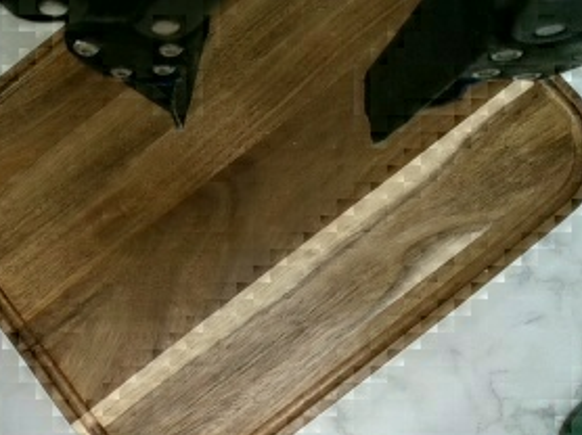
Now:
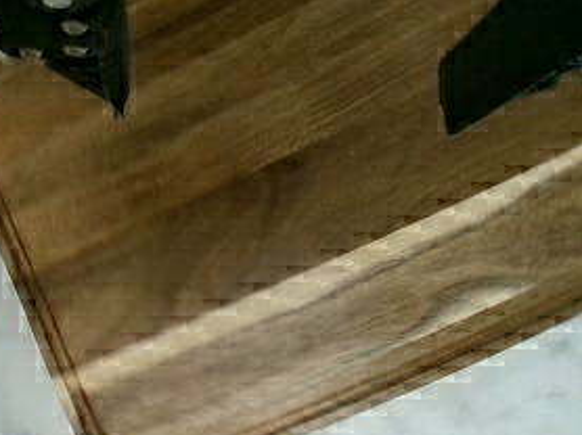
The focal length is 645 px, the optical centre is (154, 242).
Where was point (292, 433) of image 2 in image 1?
[307, 417]
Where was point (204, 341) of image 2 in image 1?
[201, 350]
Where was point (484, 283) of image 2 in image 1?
[443, 235]
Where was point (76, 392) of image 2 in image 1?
[96, 429]
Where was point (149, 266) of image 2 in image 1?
[134, 291]
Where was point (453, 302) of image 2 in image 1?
[419, 259]
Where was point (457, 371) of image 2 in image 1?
[440, 320]
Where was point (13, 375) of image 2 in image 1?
[28, 425]
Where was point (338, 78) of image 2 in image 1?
[266, 76]
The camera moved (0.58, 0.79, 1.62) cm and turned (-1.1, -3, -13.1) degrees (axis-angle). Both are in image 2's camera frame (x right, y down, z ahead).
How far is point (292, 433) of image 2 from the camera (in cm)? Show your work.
Same point in image 1: (307, 417)
Lens distortion: small
Without the rotation = (307, 417) rotated by (1.1, 3, 13.1) degrees = (299, 440)
Parallax in x = 299 − 292 = 7 px, too small to triangulate
Depth ≈ 39.2 cm
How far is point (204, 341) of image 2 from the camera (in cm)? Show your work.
Same point in image 1: (201, 350)
Lens distortion: small
Without the rotation = (201, 350) rotated by (1.1, 3, 13.1) degrees = (210, 350)
Parallax in y = 350 − 341 = 9 px, too small to triangulate
Depth ≈ 40.2 cm
